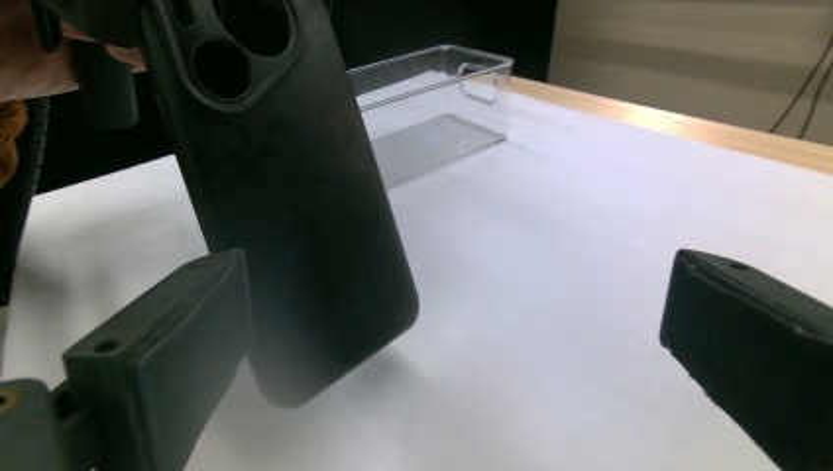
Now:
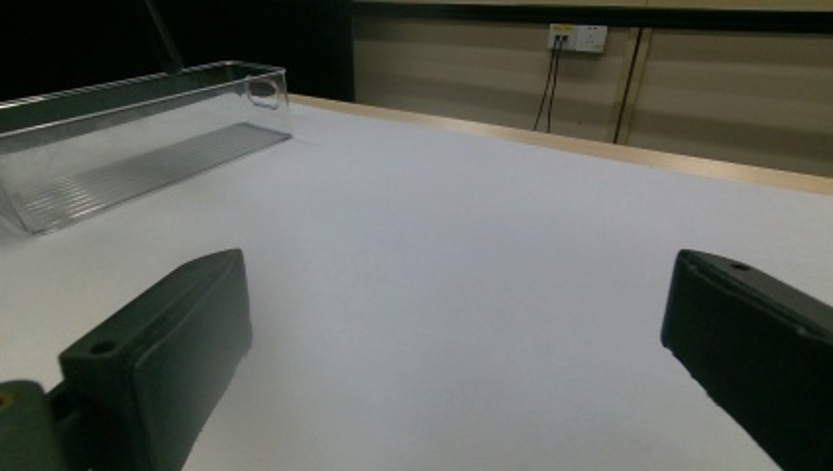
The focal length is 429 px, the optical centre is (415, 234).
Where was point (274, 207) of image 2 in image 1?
[488, 242]
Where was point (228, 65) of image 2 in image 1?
[445, 50]
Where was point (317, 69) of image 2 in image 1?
[515, 34]
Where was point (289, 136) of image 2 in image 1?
[503, 138]
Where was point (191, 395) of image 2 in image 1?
on the gripper
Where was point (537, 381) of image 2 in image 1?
out of view
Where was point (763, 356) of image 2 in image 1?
on the gripper
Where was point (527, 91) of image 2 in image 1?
[788, 63]
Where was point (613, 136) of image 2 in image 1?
out of view
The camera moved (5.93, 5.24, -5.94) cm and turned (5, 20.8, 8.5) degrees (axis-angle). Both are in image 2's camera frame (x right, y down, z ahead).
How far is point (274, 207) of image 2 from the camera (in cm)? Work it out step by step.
Match in image 1: (488, 242)
Lens distortion: small
With the camera's turn undone = (488, 242) rotated by (-5, -20.8, -8.5) degrees = (334, 281)
Parallax in y = 281 - 207 = 74 px
Pixels from centre = 281 - 234 = 47 px
Depth = (focal length * move down - pixels from centre * move ahead) / parallax = (429 * 5.24 - 47 * (-5.94)) / 74 = (2247.96 - (-279.18)) / 74 = 2527.14 / 74 = 34.2 cm
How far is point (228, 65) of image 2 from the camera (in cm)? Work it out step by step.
Match in image 1: (445, 50)
Lens distortion: small
With the camera's turn undone = (445, 50) rotated by (-5, -20.8, -8.5) degrees = (262, 94)
Parallax in x = 262 - 228 = 34 px
Pixels from centre = 262 - 415 = -153 px
Depth = (focal length * move right - pixels from centre * move ahead) / parallax = (429 * 5.93 - (-153) * (-5.94)) / 34 = (2543.97 - 908.82) / 34 = 1635.15 / 34 = 48.1 cm
